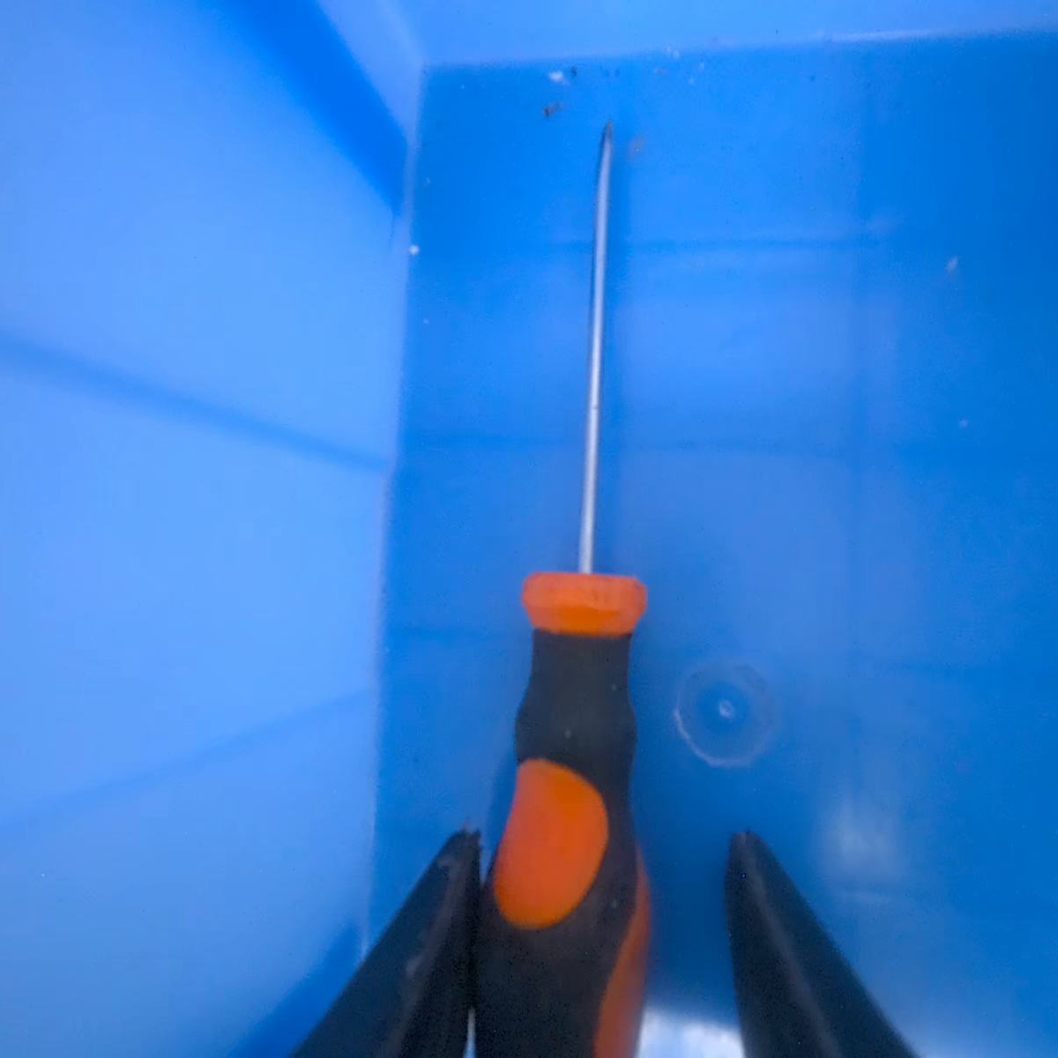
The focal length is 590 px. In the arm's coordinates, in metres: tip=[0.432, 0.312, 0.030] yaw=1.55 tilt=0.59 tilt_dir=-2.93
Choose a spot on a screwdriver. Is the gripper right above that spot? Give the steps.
Screwdriver: at (576, 733)
Going straight down, the gripper lands at: (606, 863)
Error right in the picture ≈ -0.002 m
Error up in the picture ≈ 0.021 m
Picture right, in the arm's axes = (cos(yaw), sin(yaw)) = (cos(1.55), sin(1.55)) = (0.021, 1.000)
Picture up, in the arm's axes = (-sin(yaw), cos(yaw)) = (-1.000, 0.021)
Move = error right × picture right + error up × picture up = -0.002 × (0.021, 1.000) + 0.021 × (-1.000, 0.021) = (-0.021, -0.002) m
New position = tip + move = (0.432, 0.312) + (-0.021, -0.002) = (0.411, 0.310) m
Distance to move = √((-0.021)² + (-0.002)²) = 0.021 m
Lined up (within 0.02 m)? 0.021 ≥ 0.02, so no
